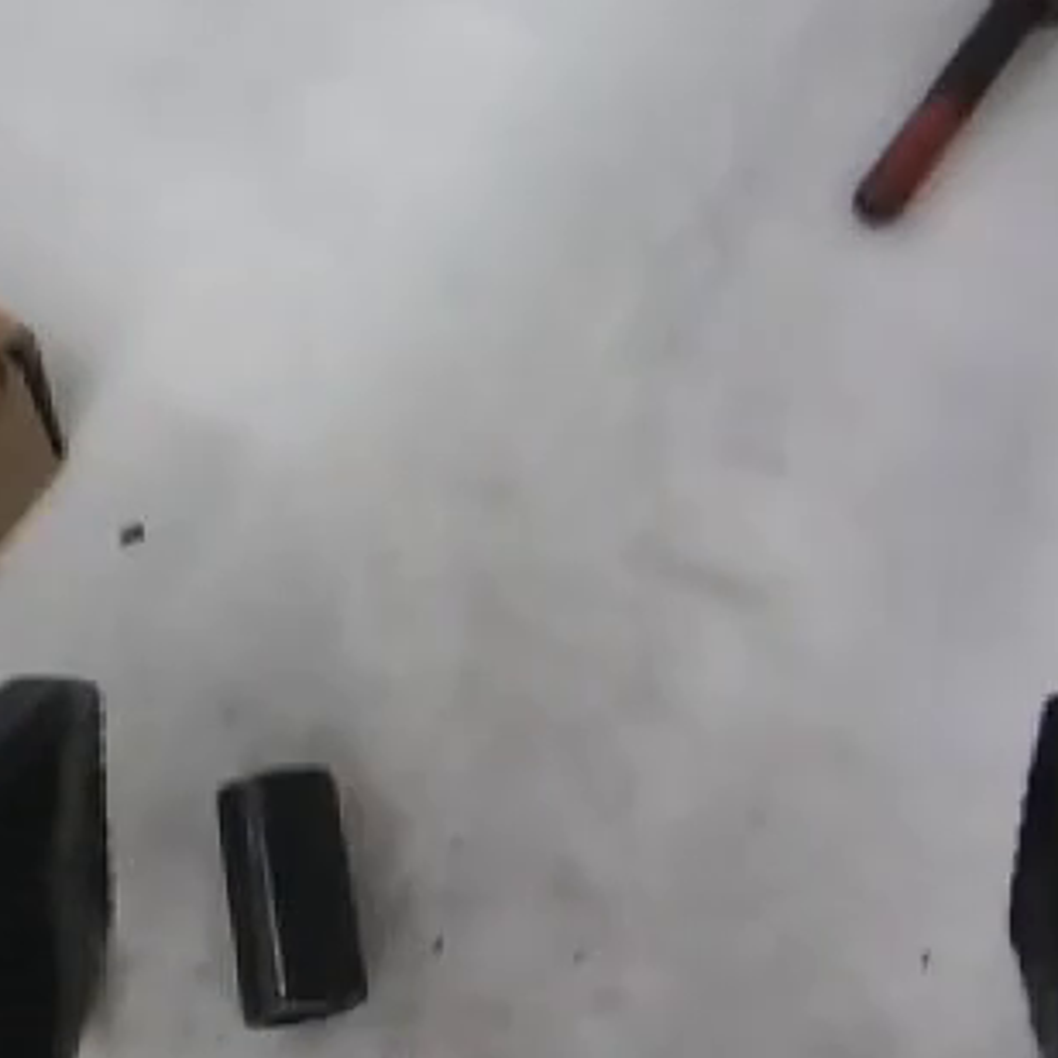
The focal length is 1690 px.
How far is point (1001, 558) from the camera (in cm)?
28.4
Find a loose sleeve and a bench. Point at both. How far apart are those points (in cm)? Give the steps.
Loose sleeve: at (290, 898), depth ~ 23.2 cm
Bench: at (650, 472), depth ~ 28.7 cm
Gap in the image plane ~ 7.6 cm
Depth gap = 28.7 - 23.2 = 5.5 cm
Straight-line distance = sqrt(gap in the image plane**2 + depth gap**2) = sqrt(7.6**2 + 5.5**2) = 9.4 cm
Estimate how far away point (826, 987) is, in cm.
24.9
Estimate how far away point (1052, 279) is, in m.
0.312
